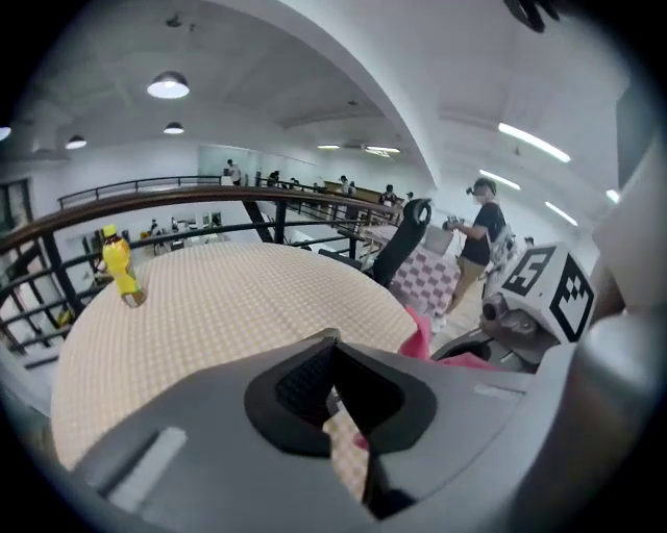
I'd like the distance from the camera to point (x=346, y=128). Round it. Approximately 500 centimeters
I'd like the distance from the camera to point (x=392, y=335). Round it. Approximately 42 centimeters
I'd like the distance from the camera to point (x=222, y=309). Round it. Approximately 36 centimeters
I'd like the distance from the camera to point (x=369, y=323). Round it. Approximately 45 centimeters
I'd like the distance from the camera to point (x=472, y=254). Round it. Approximately 134 centimeters
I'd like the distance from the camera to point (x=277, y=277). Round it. Approximately 54 centimeters
